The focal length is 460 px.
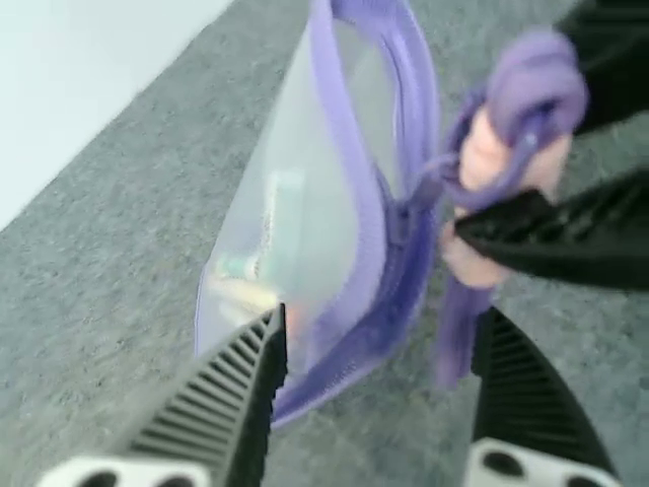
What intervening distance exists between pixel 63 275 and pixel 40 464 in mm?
145

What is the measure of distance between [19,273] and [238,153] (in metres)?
0.214

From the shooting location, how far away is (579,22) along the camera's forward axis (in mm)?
83

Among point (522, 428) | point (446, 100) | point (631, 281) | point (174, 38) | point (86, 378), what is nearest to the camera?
point (631, 281)

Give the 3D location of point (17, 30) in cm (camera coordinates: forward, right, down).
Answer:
(38.2, -25.5, -17.8)

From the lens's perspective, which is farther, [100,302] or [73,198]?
[73,198]

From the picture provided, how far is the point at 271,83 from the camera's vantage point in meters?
0.417

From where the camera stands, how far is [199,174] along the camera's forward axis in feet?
1.262

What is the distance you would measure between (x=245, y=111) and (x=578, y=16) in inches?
13.91

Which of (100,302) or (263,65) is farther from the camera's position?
(263,65)

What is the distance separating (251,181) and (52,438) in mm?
222

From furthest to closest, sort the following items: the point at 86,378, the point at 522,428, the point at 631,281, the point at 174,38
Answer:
the point at 174,38
the point at 86,378
the point at 522,428
the point at 631,281

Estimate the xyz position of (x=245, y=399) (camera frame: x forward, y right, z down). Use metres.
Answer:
(0.094, -0.016, 0.032)

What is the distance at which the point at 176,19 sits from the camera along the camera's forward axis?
47.9cm

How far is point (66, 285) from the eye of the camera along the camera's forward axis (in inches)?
14.42

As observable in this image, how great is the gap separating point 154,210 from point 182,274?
0.076 meters

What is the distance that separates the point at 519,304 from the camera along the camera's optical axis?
0.816 ft

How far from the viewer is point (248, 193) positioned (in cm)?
35.5

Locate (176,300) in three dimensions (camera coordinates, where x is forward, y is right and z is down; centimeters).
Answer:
(32.3, -10.2, 4.0)

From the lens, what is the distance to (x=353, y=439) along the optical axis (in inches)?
9.44

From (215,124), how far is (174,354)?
0.212m

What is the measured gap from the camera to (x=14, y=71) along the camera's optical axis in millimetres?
392

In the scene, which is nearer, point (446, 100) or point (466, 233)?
point (466, 233)
